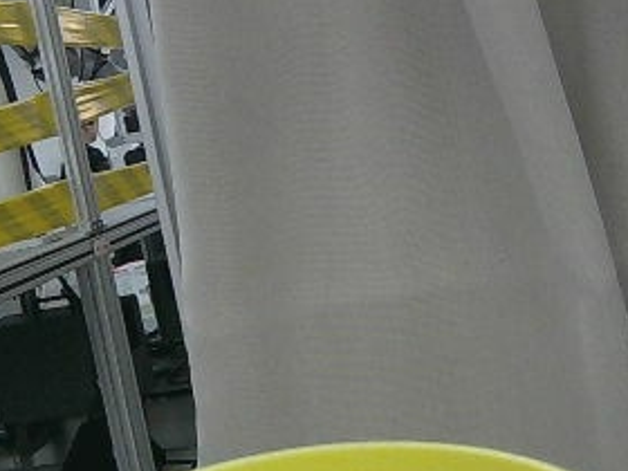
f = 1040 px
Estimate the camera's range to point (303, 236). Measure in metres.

0.864 m.

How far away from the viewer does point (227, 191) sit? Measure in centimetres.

85.8 cm.

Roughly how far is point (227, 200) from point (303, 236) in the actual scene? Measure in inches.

2.7 in.

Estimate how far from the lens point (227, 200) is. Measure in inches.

33.8 in.

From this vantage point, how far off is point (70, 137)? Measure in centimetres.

213.4 cm.

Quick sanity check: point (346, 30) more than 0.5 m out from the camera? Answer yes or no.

Yes.

